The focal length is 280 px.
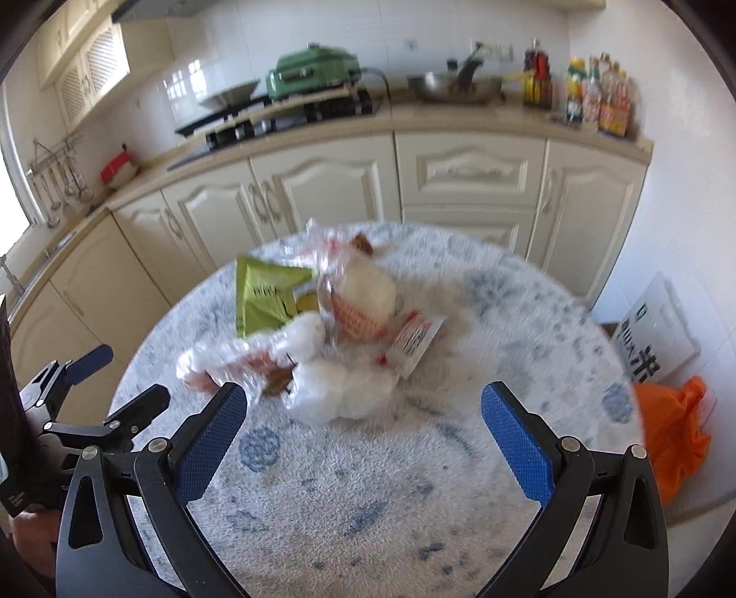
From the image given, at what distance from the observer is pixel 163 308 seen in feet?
4.050

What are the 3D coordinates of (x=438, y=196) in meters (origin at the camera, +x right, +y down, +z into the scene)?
(0.206, -0.285, 0.709)

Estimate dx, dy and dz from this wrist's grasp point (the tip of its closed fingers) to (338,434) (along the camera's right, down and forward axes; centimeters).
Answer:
(-1.9, 6.3, 7.0)

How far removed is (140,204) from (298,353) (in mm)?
1118

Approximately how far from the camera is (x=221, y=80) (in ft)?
2.977

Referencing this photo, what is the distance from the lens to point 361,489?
0.549 feet

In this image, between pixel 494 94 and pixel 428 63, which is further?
pixel 428 63

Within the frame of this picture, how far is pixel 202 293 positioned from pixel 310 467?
0.283m

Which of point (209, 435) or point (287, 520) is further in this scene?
point (287, 520)

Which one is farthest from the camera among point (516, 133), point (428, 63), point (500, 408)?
point (428, 63)

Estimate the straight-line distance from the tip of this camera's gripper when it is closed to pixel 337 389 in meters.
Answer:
0.059

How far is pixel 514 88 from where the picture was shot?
30.68 inches

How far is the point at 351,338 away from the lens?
9.96 inches

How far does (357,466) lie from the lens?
0.180 m

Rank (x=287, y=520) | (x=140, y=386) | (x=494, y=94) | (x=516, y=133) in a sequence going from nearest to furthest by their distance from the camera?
1. (x=287, y=520)
2. (x=140, y=386)
3. (x=516, y=133)
4. (x=494, y=94)

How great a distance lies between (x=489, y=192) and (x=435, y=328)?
0.605 m

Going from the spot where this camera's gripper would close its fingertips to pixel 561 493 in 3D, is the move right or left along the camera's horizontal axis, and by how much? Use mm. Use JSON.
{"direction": "right", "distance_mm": 47}

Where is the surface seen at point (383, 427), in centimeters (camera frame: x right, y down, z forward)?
(1.7, 9.3, 19.8)

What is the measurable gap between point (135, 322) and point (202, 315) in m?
1.150

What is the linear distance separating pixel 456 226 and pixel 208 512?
828 millimetres

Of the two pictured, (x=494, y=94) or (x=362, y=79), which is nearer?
(x=494, y=94)

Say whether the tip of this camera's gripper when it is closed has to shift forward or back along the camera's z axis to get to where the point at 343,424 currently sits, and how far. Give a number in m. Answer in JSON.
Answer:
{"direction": "forward", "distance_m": 0.075}

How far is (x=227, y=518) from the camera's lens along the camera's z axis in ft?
0.509

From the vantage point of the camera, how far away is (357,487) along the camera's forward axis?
16.9 cm

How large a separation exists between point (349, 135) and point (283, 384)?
24.64 inches

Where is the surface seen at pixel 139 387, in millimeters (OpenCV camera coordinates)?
(-266, 102, 253)

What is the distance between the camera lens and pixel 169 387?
0.250 m
